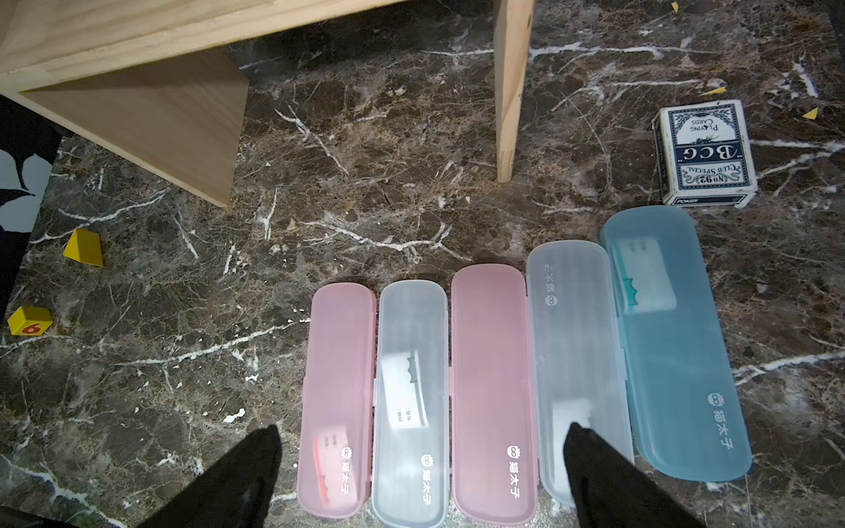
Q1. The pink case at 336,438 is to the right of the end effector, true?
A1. No.

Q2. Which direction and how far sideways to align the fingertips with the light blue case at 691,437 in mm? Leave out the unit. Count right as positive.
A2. +220

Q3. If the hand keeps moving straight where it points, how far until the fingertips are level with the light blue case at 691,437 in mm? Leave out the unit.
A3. 98

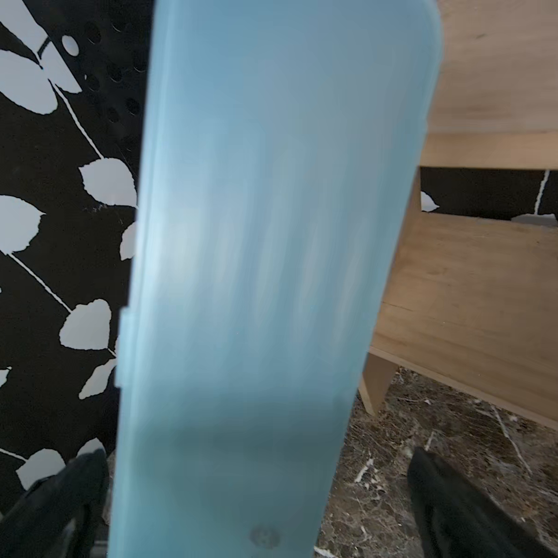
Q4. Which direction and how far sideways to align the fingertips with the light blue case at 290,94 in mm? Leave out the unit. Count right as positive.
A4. +7

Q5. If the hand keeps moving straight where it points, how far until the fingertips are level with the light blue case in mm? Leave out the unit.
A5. 16

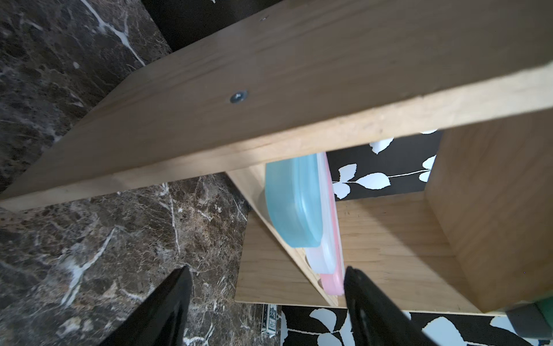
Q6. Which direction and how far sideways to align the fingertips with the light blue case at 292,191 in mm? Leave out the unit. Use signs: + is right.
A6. +12

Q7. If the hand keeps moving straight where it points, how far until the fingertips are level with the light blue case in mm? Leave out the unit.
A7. 28

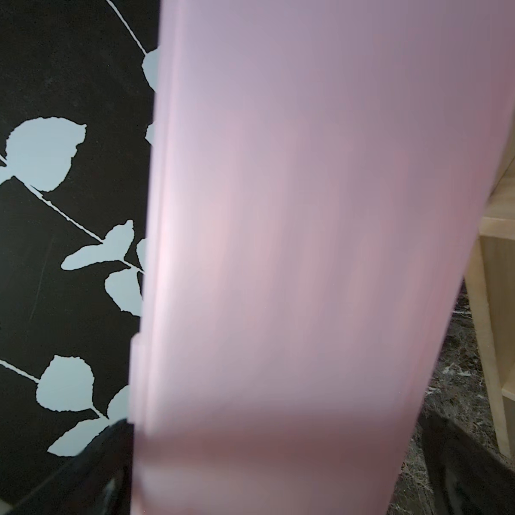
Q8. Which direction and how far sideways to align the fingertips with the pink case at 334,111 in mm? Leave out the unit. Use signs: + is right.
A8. +11

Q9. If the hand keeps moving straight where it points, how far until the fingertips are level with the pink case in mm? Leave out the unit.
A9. 6

